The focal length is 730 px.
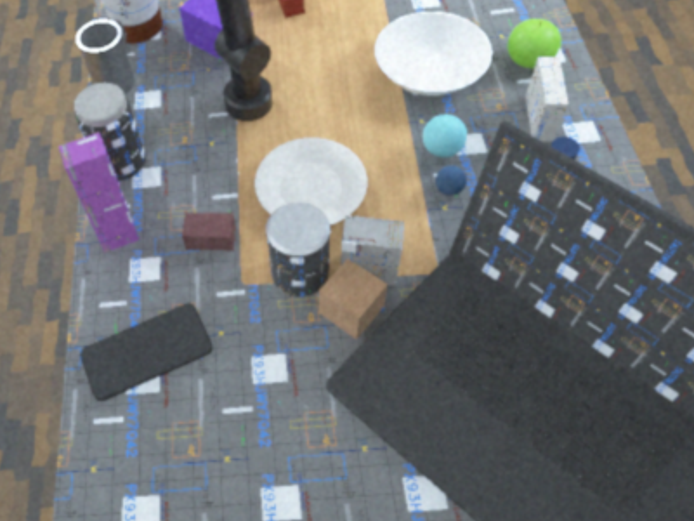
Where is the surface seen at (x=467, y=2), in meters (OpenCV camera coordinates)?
(0.192, -0.417, 1.209)

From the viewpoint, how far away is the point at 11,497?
5.013 ft

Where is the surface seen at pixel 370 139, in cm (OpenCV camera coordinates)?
(3.2, -17.3, 106.0)

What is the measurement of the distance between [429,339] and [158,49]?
2.105 feet

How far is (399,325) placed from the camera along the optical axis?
902mm

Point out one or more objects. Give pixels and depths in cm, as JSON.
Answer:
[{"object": "bowl", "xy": [432, 52], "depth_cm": 114.4}, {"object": "box", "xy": [99, 191], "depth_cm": 84.6}, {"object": "can", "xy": [299, 249], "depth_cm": 83.6}]

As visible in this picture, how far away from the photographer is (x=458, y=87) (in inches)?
41.46

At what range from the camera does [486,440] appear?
2.752ft

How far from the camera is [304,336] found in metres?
0.903

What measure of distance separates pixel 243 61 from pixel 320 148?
163mm

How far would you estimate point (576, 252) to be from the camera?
822mm

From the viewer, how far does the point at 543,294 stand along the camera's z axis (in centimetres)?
89.1

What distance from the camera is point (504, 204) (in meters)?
0.846
